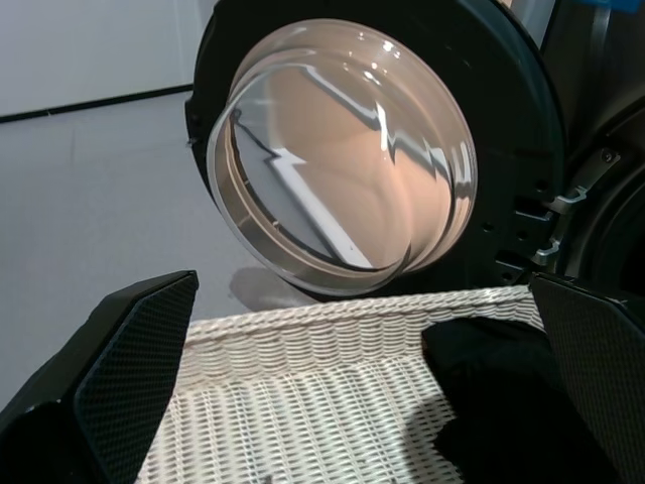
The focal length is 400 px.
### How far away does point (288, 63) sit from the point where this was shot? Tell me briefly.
Point (288, 63) is at a depth of 34.4 cm.

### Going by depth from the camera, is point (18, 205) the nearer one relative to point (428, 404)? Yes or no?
No

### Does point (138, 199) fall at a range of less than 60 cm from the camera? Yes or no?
No

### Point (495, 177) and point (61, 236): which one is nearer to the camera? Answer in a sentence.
When point (495, 177) and point (61, 236) are compared by distance to the camera, the closer is point (495, 177).

